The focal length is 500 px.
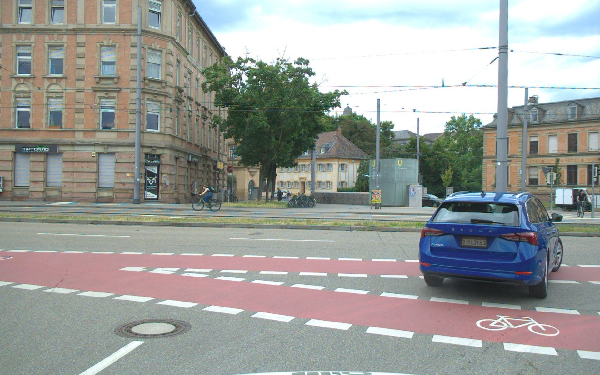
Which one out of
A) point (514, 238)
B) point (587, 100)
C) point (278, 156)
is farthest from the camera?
point (587, 100)

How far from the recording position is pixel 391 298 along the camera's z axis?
23.0 feet

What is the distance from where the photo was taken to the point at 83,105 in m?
35.4

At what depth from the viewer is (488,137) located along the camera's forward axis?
7680 centimetres

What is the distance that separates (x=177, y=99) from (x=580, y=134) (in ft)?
182

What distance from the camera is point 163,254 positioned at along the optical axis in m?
11.0

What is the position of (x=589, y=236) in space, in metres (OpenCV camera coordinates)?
(8.90, 1.56, 15.76)

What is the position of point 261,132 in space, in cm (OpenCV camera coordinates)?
(-319, -362, 3691)

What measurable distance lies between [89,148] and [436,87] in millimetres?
24867

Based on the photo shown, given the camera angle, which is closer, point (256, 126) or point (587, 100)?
point (256, 126)

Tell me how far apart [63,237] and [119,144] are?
71.5 ft

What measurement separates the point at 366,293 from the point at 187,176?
121 feet

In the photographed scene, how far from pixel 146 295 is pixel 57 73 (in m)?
37.0

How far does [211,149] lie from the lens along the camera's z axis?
51.4 meters

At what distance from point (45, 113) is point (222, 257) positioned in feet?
100

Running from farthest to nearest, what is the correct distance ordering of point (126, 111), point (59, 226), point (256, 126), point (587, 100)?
point (587, 100) → point (256, 126) → point (126, 111) → point (59, 226)

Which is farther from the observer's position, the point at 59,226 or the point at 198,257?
the point at 59,226

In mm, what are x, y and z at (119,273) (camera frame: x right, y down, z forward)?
(-3211, 1472, 8717)

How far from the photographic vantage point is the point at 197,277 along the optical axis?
8.41 m

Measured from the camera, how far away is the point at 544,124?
71.3m

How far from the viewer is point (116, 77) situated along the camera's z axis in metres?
35.1

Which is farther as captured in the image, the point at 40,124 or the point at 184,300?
the point at 40,124

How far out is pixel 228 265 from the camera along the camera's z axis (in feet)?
31.9
